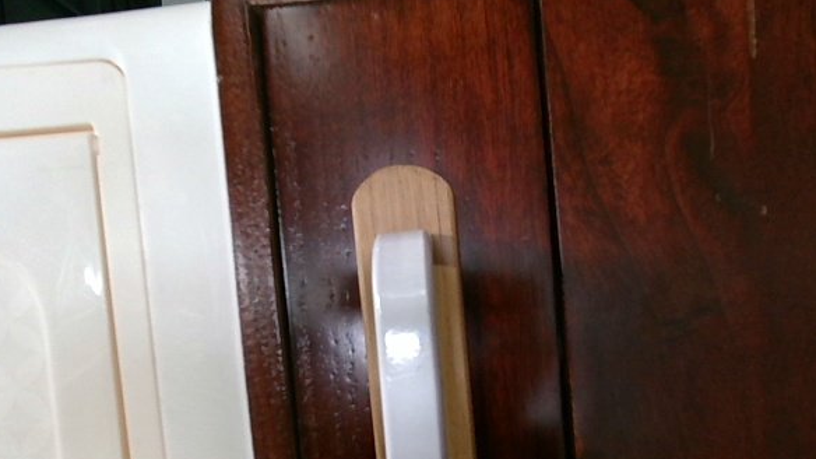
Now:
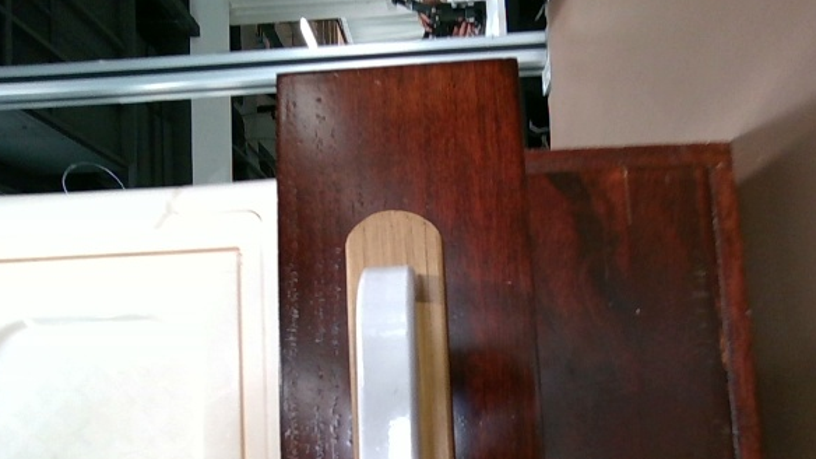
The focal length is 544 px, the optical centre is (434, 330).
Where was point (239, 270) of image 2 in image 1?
[95, 164]
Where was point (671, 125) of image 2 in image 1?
out of view
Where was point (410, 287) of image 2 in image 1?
moved
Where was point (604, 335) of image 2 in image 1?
[706, 251]
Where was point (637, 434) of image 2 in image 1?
[759, 414]
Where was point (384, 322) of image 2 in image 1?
moved
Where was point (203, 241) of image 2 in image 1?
[29, 115]
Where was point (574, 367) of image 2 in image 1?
[656, 307]
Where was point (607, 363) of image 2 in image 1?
[710, 298]
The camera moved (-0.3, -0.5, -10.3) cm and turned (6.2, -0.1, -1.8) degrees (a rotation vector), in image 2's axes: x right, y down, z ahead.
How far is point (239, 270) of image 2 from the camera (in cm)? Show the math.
In image 1: (95, 164)
Lens distortion: small
With the camera's turn undone = (95, 164) rotated by (-6.2, 0.1, 1.8) degrees = (110, 217)
Shift in x = 110 - 239 = -129 px
Pixels from centre = 110 - 434 = -324 px
Depth = (focal length · move right - pixels from centre · move ahead) / shift = (544 · (-0.3) - (-324) · (-10.3)) / (-129) = (-163.2 - 3337.2) / (-129) = -3500.4 / (-129) = 27.1 cm
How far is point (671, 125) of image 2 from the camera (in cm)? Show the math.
In image 1: out of view, so can't triangulate
Depth by eye ≈ 31.8 cm
